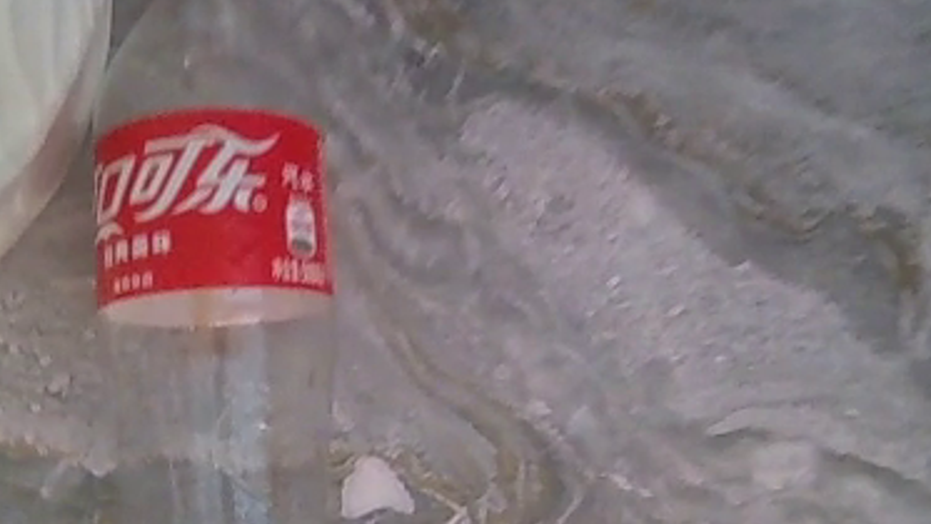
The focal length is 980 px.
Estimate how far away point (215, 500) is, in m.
0.28
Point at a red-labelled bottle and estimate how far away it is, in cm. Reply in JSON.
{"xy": [213, 255], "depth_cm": 23.7}
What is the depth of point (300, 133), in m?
0.25
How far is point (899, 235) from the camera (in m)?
0.34
